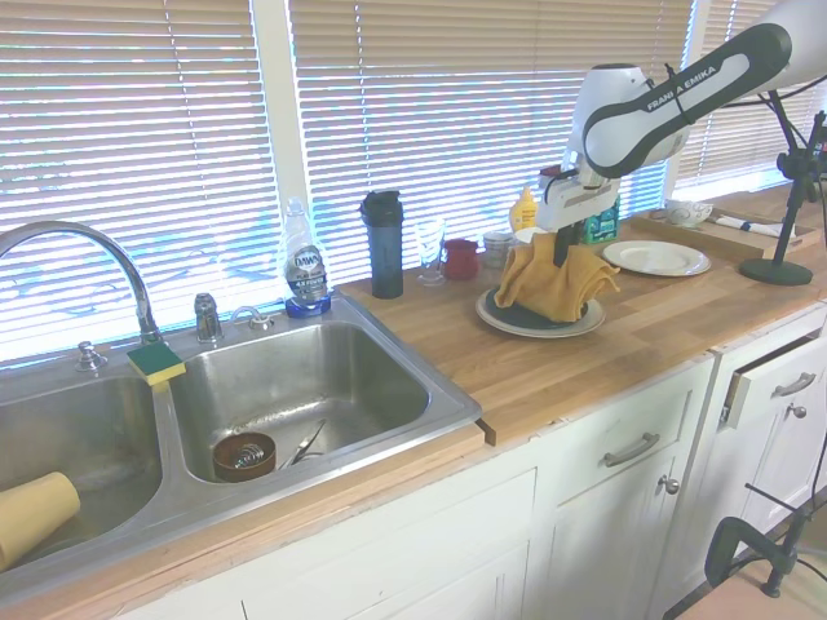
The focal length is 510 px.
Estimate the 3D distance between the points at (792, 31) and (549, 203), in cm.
36.6
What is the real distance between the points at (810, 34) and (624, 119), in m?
0.20
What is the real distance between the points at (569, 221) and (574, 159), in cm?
10.5
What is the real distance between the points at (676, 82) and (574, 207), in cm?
27.4
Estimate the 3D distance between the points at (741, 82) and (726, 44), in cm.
4.6
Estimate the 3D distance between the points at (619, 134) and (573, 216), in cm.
21.6
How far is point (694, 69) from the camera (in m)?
0.61
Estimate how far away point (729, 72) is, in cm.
58.7
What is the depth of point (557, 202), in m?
0.83
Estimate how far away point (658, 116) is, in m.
0.65
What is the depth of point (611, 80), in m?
0.76
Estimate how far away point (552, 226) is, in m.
0.86
